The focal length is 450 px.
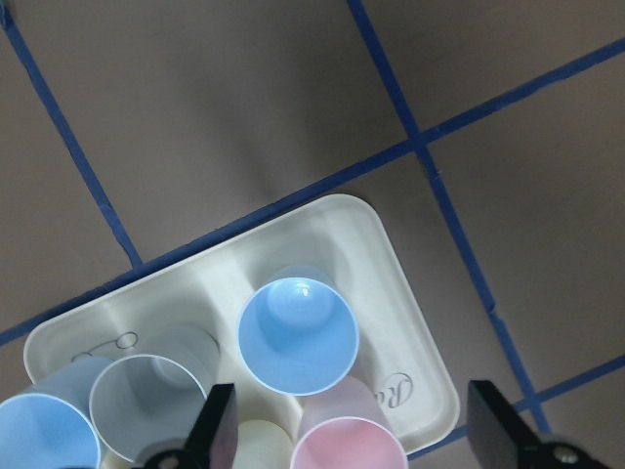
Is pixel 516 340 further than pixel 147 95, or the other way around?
pixel 516 340

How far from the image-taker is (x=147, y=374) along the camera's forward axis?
1.154 feet

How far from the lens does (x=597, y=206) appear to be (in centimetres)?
36.3

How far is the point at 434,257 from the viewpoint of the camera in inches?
14.45

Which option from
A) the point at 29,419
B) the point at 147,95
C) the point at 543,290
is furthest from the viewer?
the point at 543,290

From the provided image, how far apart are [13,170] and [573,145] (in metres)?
0.437

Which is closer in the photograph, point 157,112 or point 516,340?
point 157,112

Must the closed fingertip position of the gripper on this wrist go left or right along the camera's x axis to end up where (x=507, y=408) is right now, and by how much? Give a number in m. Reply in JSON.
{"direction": "right", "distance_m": 0.042}

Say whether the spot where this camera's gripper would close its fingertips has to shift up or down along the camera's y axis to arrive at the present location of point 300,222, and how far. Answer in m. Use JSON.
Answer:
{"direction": "up", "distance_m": 0.069}

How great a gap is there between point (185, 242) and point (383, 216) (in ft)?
0.523

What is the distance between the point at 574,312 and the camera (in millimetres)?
376

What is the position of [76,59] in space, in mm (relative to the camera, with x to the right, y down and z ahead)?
(-179, -133, 338)

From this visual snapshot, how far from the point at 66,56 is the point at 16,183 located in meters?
0.105

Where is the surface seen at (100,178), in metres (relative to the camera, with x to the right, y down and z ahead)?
(-0.167, -0.045, 0.352)

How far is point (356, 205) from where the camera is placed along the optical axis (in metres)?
0.355

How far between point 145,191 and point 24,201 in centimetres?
9.4

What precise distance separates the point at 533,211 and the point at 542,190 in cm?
1.8

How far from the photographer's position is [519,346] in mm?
380

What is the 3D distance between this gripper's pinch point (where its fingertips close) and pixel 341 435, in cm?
20.9

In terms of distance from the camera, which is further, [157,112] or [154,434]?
[157,112]

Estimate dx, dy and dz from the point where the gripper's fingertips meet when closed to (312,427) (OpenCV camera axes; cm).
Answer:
(-1.4, 6.5, 13.1)

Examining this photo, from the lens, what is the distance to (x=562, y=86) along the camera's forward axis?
0.348 metres

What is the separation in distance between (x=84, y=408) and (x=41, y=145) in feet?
0.655

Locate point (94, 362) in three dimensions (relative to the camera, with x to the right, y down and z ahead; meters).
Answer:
(-0.173, 0.098, 0.354)

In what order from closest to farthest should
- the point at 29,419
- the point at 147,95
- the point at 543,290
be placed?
the point at 29,419
the point at 147,95
the point at 543,290

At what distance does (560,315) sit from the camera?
14.81 inches

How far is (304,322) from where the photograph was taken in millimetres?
365
